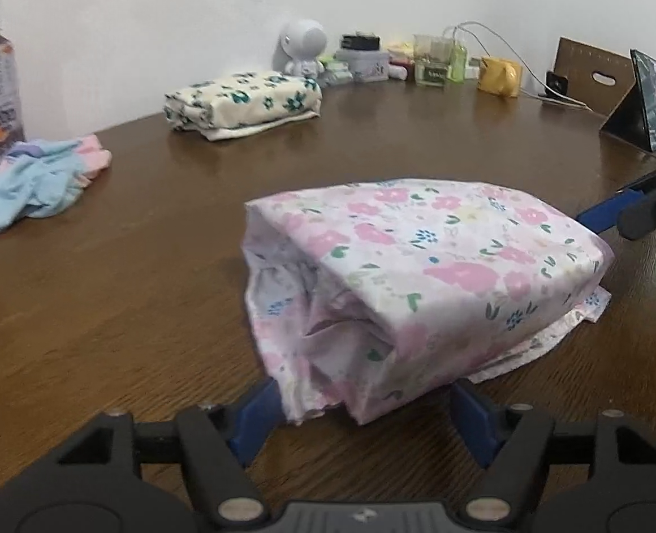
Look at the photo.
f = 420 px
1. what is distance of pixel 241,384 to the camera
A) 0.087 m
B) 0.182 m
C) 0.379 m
B
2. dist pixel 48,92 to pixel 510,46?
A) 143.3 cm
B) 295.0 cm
A
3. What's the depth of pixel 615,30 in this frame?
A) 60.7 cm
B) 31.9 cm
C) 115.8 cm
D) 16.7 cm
C
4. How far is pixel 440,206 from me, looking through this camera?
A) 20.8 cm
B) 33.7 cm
A
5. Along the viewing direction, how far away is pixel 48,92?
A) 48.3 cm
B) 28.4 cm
A
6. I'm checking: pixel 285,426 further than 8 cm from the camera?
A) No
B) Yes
B
